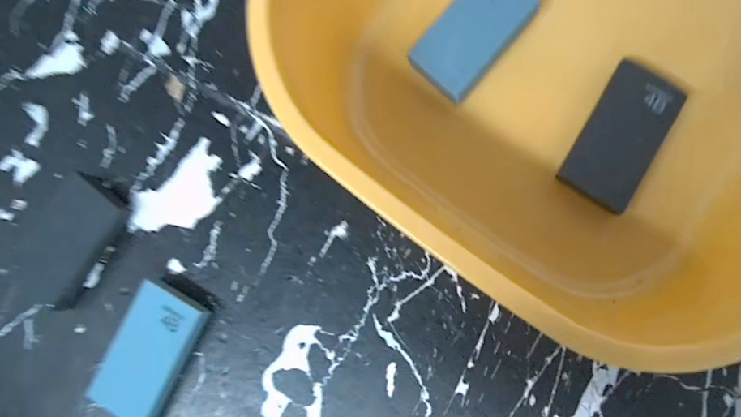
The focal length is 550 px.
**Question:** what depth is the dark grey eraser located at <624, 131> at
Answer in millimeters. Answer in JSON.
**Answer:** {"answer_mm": 184}

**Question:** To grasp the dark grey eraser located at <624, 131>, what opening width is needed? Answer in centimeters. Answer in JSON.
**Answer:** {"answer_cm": 2.5}

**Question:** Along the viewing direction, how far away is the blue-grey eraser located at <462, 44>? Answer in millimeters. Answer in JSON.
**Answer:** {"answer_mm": 192}

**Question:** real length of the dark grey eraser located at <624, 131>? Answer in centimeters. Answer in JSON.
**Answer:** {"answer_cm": 4.5}

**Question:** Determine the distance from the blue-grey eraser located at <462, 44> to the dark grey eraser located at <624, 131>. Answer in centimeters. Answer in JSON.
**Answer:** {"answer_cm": 6.2}

